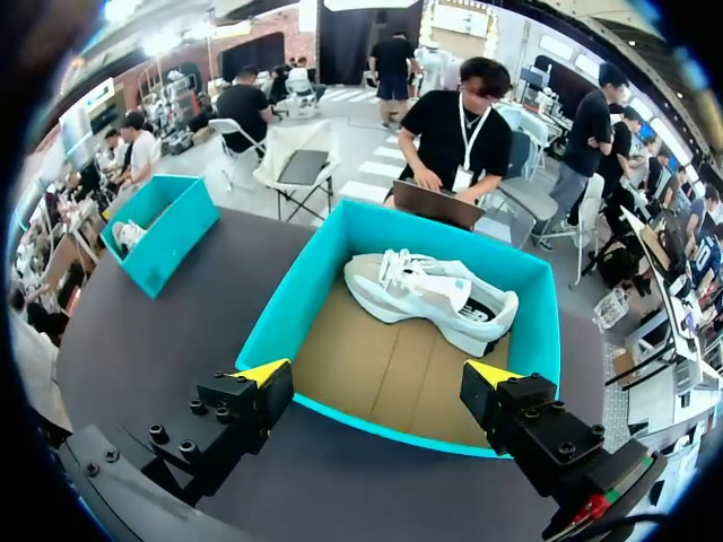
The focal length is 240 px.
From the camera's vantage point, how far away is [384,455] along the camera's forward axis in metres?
0.278

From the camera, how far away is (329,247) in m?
0.375

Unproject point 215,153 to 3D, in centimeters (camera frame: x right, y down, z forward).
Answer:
(-241.4, -185.6, 255.9)

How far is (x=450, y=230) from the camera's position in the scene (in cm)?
35.6

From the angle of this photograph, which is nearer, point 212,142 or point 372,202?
point 372,202

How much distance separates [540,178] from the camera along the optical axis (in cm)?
248.2

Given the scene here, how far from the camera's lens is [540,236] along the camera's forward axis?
5.393 ft

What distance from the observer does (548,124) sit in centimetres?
245.4

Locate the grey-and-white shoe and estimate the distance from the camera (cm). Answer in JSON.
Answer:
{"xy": [435, 296], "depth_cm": 30.9}

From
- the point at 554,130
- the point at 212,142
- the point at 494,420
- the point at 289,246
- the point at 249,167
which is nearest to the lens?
the point at 494,420

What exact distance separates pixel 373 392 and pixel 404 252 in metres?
0.226

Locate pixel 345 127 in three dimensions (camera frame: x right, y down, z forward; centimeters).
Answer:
(-47.5, -219.6, 294.1)

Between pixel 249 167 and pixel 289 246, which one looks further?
pixel 249 167

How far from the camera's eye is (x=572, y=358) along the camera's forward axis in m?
0.370

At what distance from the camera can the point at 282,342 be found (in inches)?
11.93

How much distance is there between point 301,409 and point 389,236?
0.321 meters

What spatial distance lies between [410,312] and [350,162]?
7.582ft

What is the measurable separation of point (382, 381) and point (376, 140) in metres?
2.966
